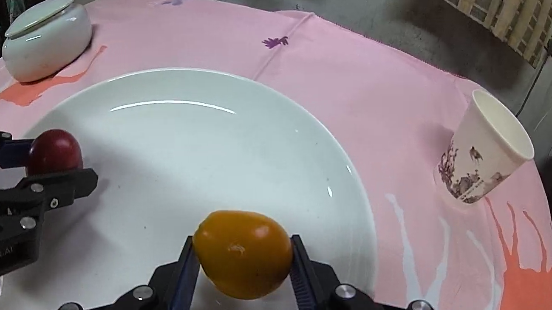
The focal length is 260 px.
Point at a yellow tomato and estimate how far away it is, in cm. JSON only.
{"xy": [244, 253], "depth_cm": 9.8}
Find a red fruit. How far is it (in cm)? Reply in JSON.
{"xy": [56, 150], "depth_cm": 12.2}
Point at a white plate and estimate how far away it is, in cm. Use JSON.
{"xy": [179, 146], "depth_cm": 18.1}
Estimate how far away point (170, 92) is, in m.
0.195
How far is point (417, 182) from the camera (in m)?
0.178
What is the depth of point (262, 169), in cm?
17.1
